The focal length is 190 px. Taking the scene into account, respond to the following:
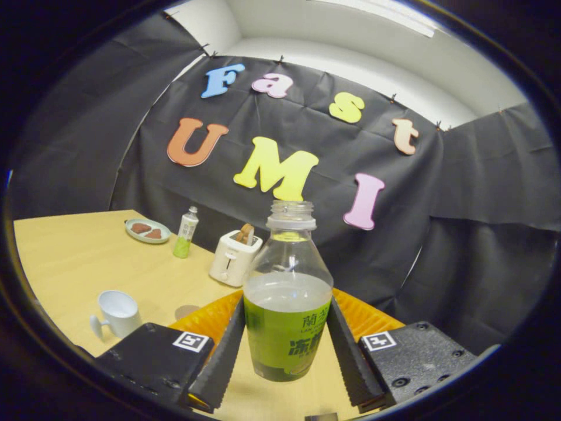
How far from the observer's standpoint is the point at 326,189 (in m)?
0.87

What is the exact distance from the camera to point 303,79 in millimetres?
878

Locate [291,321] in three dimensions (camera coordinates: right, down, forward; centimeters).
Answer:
(0.6, 7.6, 9.4)

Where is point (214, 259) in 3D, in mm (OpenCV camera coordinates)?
(-213, 181, 563)

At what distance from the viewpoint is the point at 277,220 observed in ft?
0.38

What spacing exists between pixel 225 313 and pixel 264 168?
82.7cm

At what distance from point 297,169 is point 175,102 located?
3.062ft

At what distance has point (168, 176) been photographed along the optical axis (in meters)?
0.84

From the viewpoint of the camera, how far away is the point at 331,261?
85.8 centimetres

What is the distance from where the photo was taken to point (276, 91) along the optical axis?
2.853 feet

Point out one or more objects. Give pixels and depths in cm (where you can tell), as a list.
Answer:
- uncapped bottle [288,298]: 9.9 cm
- table [85,257]

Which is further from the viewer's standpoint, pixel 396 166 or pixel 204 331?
pixel 396 166

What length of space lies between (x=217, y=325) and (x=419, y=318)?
38.17 inches

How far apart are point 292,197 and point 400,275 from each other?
0.77 metres

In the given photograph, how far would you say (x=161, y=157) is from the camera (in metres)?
0.84

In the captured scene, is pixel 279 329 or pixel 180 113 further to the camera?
pixel 180 113

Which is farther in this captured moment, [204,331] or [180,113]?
[180,113]

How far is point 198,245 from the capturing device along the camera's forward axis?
0.85 metres
